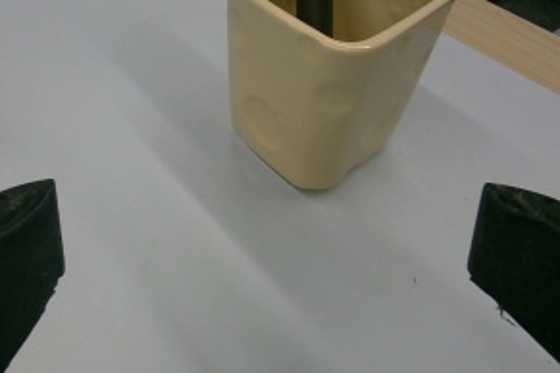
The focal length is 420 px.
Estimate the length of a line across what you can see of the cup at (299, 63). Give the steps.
Physical size ≈ 9.5 cm
Opposite edges: (229, 63), (426, 63)
Size in the image = 426 - 229 = 197 px
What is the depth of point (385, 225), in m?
0.235
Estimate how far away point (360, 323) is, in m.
0.206
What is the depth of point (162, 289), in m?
0.218
